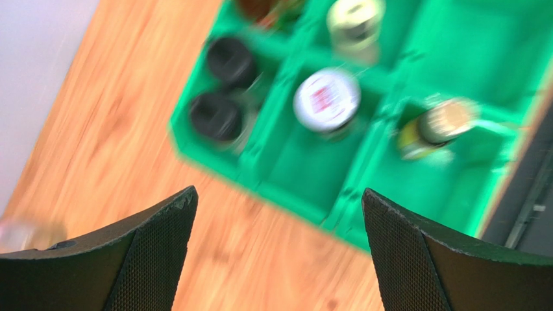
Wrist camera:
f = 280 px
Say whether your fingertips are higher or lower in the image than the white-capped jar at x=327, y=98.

lower

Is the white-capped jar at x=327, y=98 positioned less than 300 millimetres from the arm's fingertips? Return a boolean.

true

